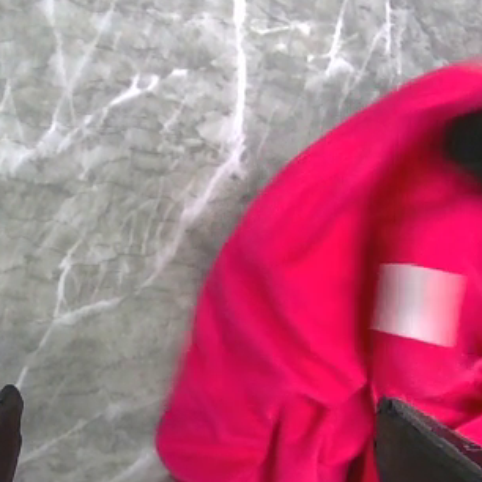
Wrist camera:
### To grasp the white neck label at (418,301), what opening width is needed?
~3.3 cm

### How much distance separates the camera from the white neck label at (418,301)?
~23.9 cm

